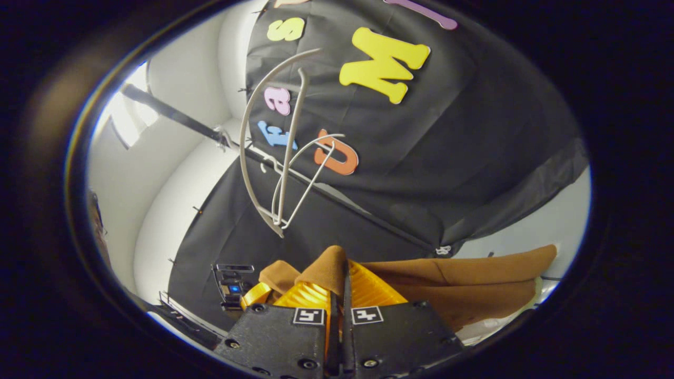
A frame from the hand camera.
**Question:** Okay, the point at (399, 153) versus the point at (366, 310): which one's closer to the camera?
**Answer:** The point at (366, 310)

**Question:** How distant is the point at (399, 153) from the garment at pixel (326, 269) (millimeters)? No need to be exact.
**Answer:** 768 millimetres

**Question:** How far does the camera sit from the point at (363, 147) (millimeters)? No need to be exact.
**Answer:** 837 millimetres

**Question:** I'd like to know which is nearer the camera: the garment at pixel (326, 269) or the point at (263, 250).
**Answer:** The garment at pixel (326, 269)

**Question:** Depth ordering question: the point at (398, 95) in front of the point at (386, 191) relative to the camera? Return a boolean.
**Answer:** True

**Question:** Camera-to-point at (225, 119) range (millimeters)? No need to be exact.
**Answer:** 1901 millimetres

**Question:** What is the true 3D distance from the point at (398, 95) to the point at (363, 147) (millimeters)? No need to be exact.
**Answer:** 370 millimetres

